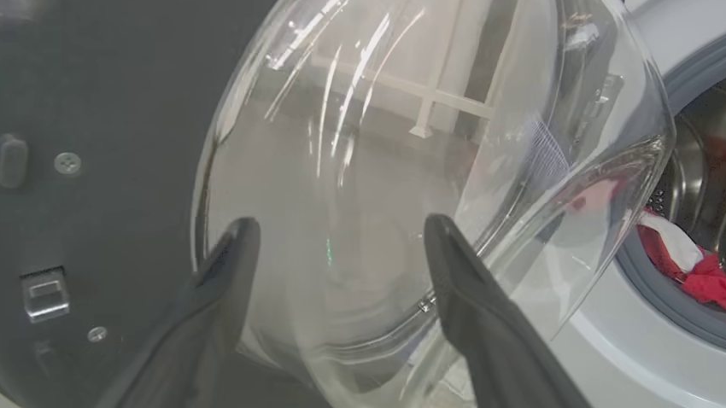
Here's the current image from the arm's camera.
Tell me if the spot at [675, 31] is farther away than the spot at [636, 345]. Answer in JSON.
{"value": false}
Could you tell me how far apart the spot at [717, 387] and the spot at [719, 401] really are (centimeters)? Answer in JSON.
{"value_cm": 1.6}
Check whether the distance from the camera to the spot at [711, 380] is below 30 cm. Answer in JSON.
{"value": false}
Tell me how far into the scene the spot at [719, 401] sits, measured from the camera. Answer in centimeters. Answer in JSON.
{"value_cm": 45.8}
